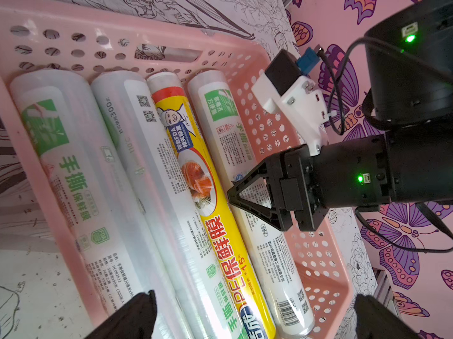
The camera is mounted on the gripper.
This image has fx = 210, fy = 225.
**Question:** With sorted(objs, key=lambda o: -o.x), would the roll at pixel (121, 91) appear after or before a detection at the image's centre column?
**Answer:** after

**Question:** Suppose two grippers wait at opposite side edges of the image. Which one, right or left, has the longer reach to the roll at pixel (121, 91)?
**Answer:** right

